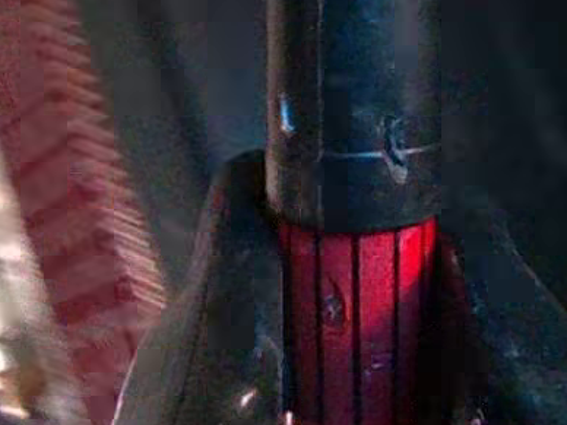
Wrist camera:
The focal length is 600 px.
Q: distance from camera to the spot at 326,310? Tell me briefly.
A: 7 centimeters.
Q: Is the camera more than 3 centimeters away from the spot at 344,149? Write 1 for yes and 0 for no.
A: 1
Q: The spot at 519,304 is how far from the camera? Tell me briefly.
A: Estimated at 6 centimeters.
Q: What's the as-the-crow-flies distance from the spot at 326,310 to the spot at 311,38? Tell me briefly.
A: Straight line: 3 centimeters.
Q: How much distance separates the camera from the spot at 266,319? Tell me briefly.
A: Roughly 7 centimeters.
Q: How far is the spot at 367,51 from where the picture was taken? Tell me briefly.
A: 6 centimeters from the camera.
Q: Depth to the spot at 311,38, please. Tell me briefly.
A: Roughly 6 centimeters from the viewpoint.
